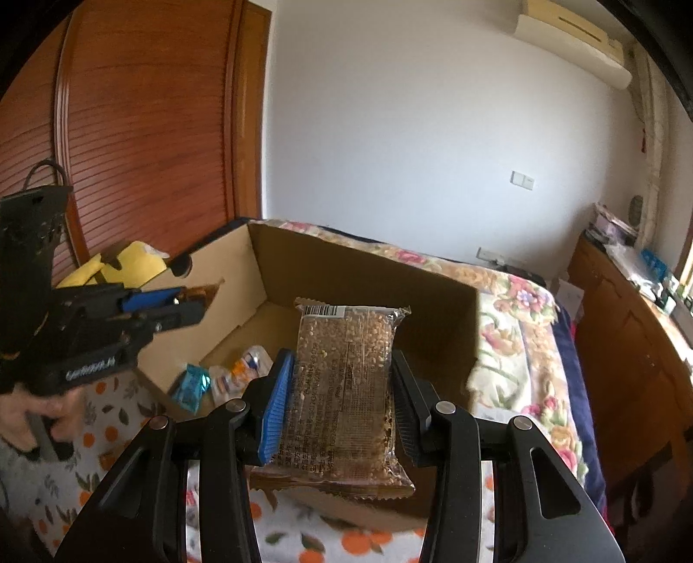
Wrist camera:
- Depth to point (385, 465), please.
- Maybe 8.7 cm.
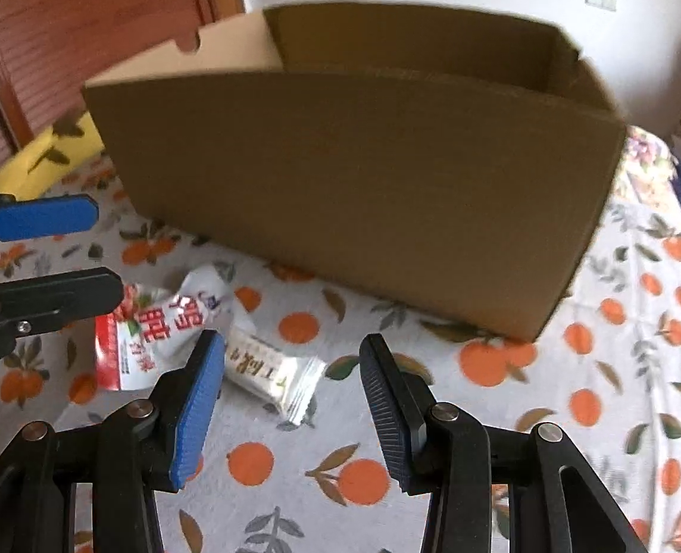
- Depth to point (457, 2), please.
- Maybe 133.0 cm.
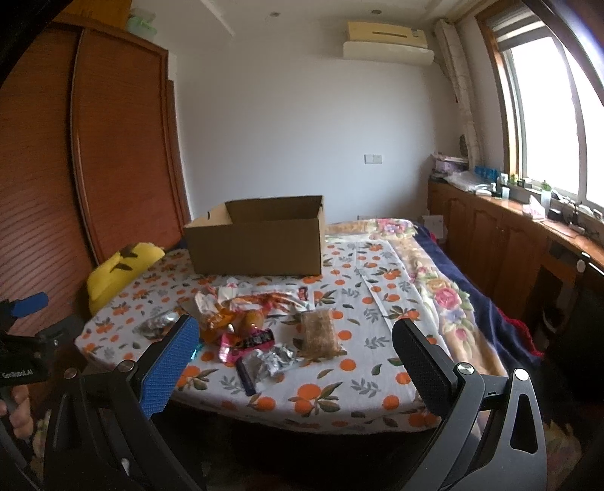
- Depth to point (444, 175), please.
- Maybe 170.1 cm.
